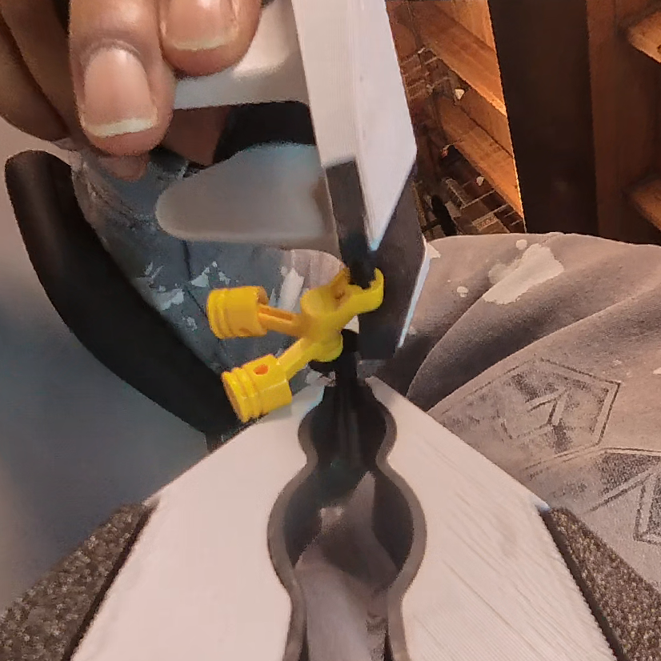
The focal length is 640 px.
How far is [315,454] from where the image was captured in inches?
4.43

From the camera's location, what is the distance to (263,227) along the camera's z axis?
15.7cm

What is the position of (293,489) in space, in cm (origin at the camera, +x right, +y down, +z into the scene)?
(-0.6, 2.5, 9.7)

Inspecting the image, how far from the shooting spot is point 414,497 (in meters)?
0.09

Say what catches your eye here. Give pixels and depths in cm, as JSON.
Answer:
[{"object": "yellow piston assembly", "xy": [327, 313], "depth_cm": 12.0}]

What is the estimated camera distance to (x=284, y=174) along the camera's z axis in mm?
170

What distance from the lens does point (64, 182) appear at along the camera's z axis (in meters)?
0.35

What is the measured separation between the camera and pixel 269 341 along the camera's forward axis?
1.160 feet

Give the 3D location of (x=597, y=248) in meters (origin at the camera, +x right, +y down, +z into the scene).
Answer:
(0.156, -0.044, 0.383)

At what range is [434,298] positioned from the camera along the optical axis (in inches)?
15.83

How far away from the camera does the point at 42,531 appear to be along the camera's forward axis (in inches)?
7.41
